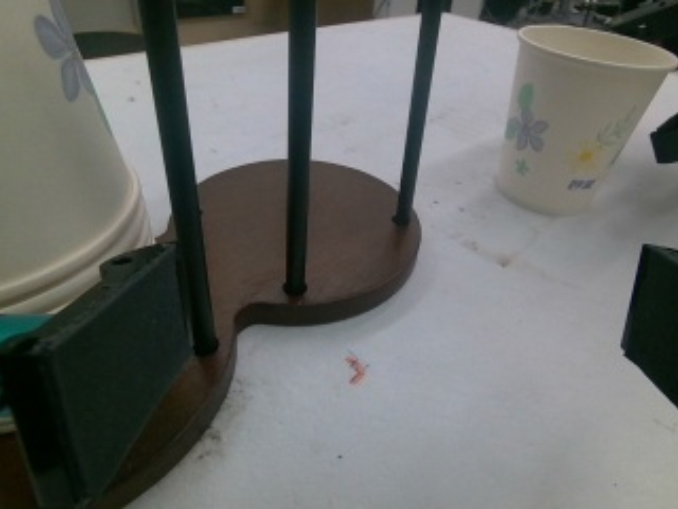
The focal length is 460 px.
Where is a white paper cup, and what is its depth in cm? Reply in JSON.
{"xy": [590, 73], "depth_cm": 19.6}
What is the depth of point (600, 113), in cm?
20.6
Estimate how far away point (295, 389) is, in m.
0.146
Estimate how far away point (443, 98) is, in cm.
37.6
